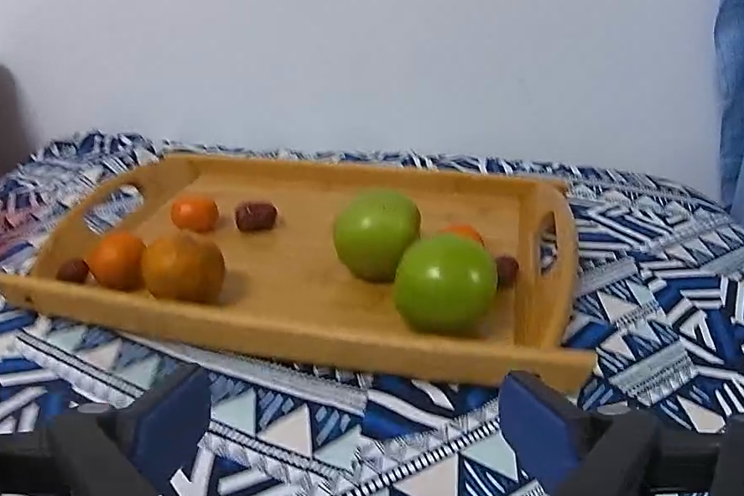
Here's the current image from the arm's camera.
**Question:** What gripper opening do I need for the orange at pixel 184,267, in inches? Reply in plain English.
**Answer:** The orange at pixel 184,267 measures 1.9 inches across.

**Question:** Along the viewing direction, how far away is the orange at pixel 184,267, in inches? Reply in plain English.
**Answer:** Seen from the camera, the orange at pixel 184,267 lies at a depth of 13.8 inches.

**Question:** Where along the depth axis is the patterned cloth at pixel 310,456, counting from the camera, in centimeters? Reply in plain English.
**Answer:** The patterned cloth at pixel 310,456 sits 28.1 centimeters from the camera.

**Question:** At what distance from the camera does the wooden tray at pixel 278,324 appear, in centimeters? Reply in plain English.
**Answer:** The depth of the wooden tray at pixel 278,324 is 33.2 centimeters.

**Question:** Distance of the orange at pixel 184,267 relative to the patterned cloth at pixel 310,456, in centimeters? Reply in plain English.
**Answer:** From the patterned cloth at pixel 310,456 to the orange at pixel 184,267 it is 13.4 centimeters.

